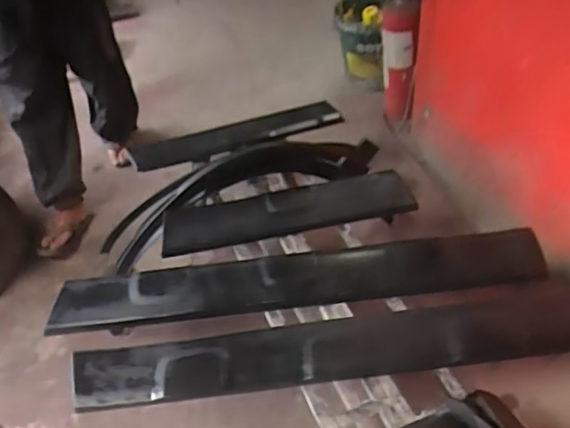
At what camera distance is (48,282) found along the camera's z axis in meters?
1.676

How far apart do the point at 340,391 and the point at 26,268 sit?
40.82 inches

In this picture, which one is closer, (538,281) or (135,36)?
(538,281)

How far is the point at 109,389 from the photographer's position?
102.1 centimetres

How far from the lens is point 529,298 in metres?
1.103

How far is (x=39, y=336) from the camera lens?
5.099ft

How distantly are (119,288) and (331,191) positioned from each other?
1.690 ft

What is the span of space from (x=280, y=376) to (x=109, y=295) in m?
0.394

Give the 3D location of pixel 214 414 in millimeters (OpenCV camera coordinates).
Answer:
(-161, 461, 1293)

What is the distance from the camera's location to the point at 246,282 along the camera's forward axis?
115.5 cm

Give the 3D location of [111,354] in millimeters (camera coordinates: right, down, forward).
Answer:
(-331, 267, 1072)

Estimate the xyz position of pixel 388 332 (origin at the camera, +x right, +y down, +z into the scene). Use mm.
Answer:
(199, 226, 1080)

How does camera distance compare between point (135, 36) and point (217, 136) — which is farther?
point (135, 36)

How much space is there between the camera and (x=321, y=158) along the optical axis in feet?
4.664

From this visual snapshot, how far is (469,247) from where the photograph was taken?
118.2cm

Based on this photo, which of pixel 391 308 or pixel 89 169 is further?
pixel 89 169

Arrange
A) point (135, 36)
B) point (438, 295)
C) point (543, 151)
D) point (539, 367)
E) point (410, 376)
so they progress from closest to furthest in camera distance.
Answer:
point (410, 376) < point (438, 295) < point (539, 367) < point (543, 151) < point (135, 36)

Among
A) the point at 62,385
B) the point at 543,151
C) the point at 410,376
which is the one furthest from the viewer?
the point at 543,151

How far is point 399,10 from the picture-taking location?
1862mm

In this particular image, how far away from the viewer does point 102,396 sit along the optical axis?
1.014 metres

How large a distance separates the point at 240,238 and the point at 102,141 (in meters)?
1.059

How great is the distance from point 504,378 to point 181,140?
98.2 cm

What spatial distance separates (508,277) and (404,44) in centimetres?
104.3
